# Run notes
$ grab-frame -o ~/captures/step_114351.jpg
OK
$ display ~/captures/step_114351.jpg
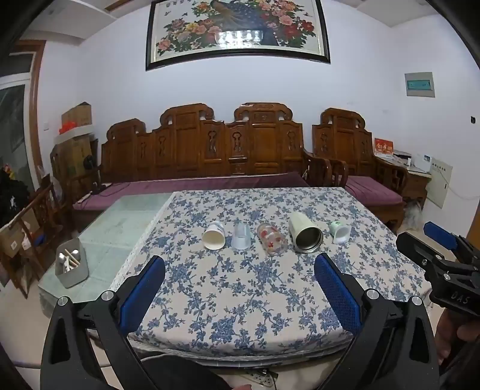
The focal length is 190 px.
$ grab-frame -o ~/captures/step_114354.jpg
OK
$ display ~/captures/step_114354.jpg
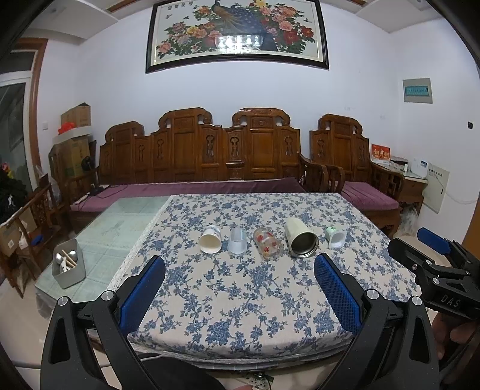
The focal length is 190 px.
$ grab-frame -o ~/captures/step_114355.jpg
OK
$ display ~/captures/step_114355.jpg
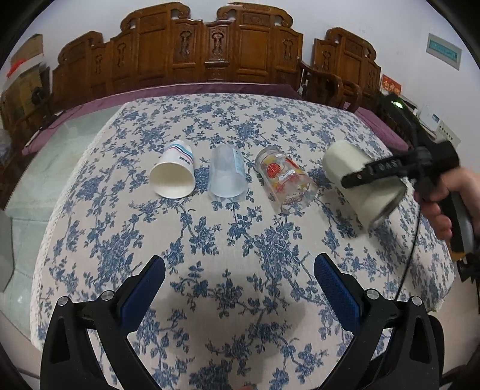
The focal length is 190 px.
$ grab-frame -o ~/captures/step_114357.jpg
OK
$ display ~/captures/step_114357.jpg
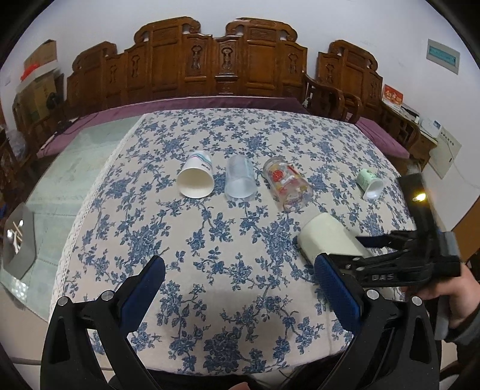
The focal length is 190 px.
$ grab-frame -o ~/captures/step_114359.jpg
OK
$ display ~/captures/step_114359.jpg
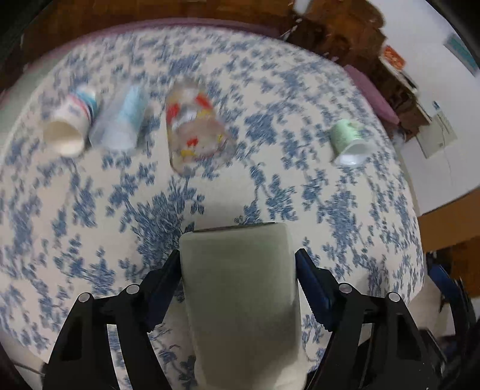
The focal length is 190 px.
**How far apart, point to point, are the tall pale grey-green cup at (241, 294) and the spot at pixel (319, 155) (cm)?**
24.6 cm

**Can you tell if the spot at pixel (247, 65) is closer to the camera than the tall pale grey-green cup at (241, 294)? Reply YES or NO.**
NO

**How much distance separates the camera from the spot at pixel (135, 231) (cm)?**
16.4 cm

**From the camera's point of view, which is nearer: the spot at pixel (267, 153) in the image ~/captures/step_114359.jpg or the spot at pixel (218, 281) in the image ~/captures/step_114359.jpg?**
the spot at pixel (218, 281) in the image ~/captures/step_114359.jpg

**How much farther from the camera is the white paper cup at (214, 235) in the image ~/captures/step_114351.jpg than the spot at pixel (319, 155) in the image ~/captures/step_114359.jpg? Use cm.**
28.5 cm

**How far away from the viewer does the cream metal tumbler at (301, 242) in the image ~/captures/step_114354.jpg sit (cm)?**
52.9 cm

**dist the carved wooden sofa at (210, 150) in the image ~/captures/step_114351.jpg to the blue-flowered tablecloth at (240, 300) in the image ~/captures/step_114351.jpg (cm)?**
141.8 cm

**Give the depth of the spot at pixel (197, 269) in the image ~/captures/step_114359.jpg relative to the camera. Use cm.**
9.1 cm

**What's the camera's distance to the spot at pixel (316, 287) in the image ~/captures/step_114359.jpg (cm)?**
7.8 cm

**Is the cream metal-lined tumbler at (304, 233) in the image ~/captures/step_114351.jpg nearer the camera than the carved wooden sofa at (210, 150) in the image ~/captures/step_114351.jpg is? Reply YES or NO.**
YES

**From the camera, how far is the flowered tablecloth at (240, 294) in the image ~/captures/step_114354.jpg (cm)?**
41.4 cm

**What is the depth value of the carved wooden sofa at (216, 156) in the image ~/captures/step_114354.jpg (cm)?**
160.4 cm

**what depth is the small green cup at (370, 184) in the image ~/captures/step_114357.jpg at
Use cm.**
35.6 cm

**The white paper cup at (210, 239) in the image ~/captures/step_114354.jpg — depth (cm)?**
54.9 cm

